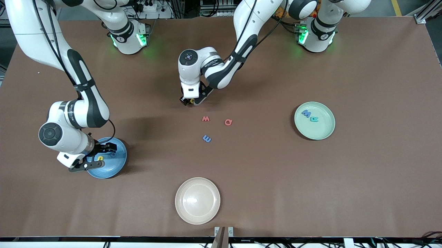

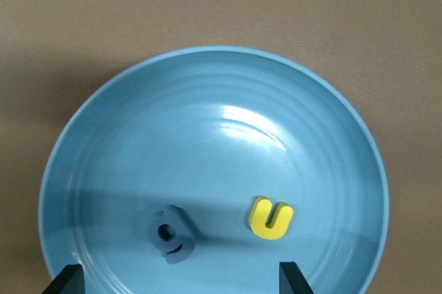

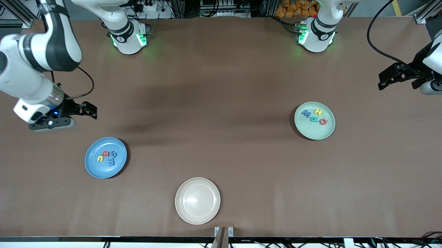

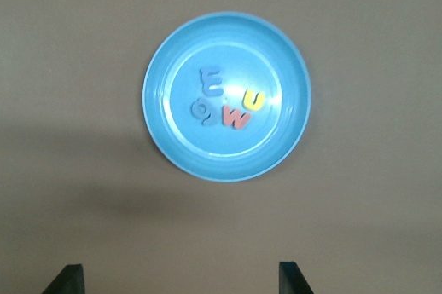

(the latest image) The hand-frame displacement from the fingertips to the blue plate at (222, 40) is 1.4 in to the right, 6.3 in up and 9.9 in forward.
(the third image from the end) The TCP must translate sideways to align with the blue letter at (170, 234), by 0.4 in to the left.
